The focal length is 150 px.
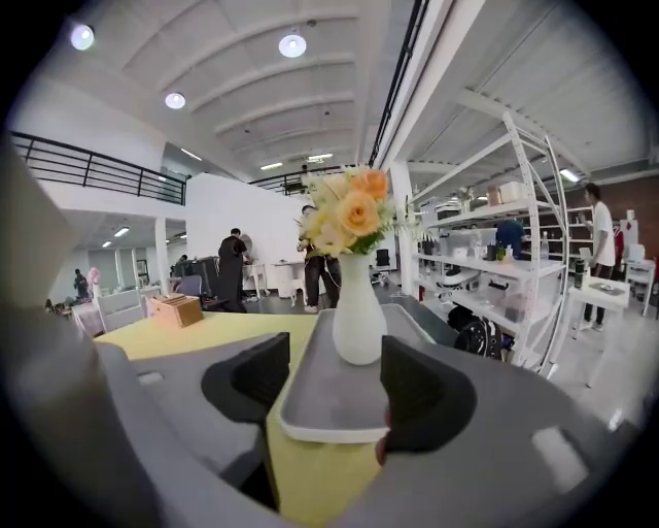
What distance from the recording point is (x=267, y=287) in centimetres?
363.7

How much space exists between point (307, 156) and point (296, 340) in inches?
329.92

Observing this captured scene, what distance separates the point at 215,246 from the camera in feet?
11.602

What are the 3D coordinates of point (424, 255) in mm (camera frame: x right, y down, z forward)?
(1289, -61, 1998)

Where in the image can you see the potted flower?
(354, 270)

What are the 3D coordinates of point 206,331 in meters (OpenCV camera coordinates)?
(-0.442, 0.251, 0.424)

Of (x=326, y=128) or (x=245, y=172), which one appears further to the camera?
(x=245, y=172)

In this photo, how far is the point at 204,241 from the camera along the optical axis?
3.537 m

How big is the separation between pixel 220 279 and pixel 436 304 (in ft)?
9.671

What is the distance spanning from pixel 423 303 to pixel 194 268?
16.052 ft

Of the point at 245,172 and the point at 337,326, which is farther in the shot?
the point at 245,172

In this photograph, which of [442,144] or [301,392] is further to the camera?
[442,144]

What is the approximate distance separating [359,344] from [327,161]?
8.720 m

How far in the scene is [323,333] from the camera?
1.244 ft

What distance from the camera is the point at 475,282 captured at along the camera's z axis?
1.312m

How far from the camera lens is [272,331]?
0.436m

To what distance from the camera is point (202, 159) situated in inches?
166.07

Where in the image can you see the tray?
[326,408]

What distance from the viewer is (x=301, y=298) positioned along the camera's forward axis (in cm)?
307.2
